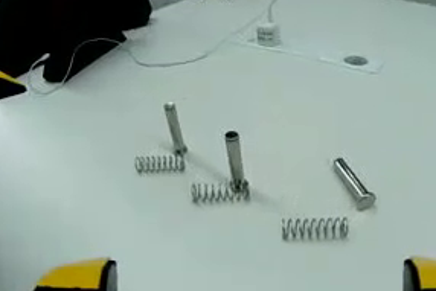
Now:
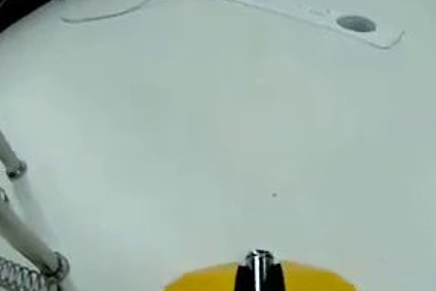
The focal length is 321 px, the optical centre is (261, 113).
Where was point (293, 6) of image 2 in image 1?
[314, 52]
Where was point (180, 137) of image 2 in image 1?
[283, 123]
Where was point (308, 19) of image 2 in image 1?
[327, 59]
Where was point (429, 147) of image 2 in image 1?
[407, 116]
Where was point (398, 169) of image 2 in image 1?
[393, 126]
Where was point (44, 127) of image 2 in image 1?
[187, 127]
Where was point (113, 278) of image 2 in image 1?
[278, 180]
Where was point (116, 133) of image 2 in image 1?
[243, 124]
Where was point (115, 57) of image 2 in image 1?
[212, 87]
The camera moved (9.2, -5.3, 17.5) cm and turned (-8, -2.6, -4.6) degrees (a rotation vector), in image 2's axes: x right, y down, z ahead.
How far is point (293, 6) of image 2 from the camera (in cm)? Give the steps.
In image 1: (314, 52)
Lens distortion: small
Without the rotation = (314, 52) rotated by (8, 2.6, 4.6) degrees = (338, 9)
Disparity in x = 338 − 293 = 45 px
Pixels from centre = 338 − 261 = 77 px
Depth = (focal length × move right − pixels from centre × move ahead) / disparity = (321 × 9.2 − 77 × 17.5) / 45 = (2953.2 − 1347.5) / 45 = 1605.7 / 45 = 35.7 cm
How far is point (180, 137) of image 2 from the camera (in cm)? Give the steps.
In image 1: (283, 123)
Lens distortion: small
Without the rotation = (283, 123) rotated by (8, 2.6, 4.6) degrees = (299, 80)
Disparity in x = 299 − 180 = 119 px
Pixels from centre = 299 − 261 = 38 px
Depth = (focal length × move right − pixels from centre × move ahead) / disparity = (321 × 9.2 − 38 × 17.5) / 119 = (2953.2 − 665) / 119 = 2288.2 / 119 = 19.2 cm
